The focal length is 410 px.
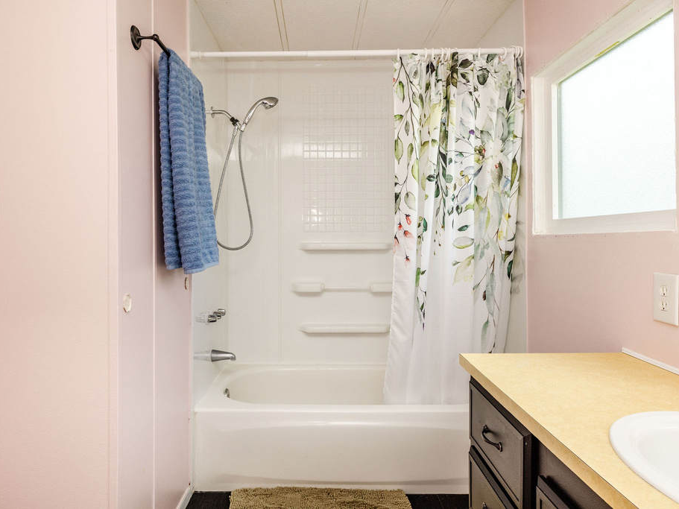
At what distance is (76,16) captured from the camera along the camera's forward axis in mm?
1078

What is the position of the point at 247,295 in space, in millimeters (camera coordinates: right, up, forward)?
(-521, -233, 2330)

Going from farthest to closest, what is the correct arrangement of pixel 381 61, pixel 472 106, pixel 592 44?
pixel 381 61 > pixel 472 106 > pixel 592 44

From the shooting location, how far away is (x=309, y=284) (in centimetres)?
231

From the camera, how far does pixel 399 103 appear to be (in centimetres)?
171

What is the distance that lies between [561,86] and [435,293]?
3.14 ft

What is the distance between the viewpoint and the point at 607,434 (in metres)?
0.65

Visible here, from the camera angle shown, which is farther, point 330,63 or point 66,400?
point 330,63

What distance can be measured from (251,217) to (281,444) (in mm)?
1149

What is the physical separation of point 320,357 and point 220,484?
32.5 inches

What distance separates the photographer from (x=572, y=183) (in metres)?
1.49

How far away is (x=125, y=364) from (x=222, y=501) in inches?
34.7

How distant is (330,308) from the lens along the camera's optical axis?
2340mm

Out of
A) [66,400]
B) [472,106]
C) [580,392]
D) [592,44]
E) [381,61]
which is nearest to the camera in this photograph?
[580,392]

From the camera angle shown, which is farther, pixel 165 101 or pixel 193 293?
pixel 193 293

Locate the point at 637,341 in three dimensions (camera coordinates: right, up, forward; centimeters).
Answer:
(80, -23, 107)

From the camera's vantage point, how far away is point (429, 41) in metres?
2.13

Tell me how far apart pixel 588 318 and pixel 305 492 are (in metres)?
1.27

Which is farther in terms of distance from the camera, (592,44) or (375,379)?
(375,379)

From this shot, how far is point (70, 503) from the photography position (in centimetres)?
113

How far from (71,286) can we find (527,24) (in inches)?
75.1

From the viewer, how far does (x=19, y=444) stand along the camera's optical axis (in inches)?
44.7

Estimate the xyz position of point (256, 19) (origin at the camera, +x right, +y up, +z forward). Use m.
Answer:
(-0.39, 1.10, 1.92)
